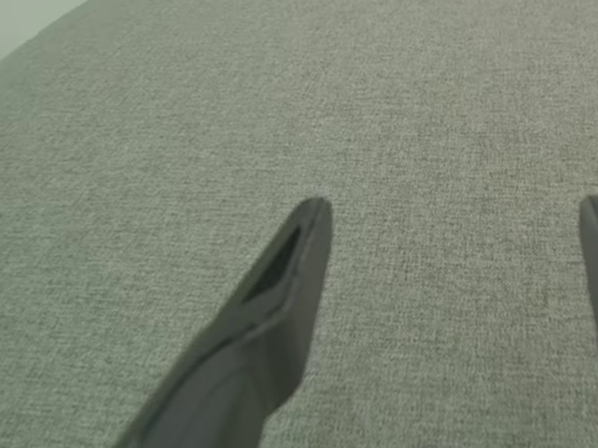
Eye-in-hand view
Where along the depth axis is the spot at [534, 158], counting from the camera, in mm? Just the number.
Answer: 217
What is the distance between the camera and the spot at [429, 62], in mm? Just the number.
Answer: 279
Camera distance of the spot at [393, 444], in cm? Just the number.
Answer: 16.1
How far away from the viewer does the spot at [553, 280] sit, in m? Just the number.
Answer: 0.180
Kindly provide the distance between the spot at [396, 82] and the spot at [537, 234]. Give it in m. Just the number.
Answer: 0.109
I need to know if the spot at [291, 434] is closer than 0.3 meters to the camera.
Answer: Yes.
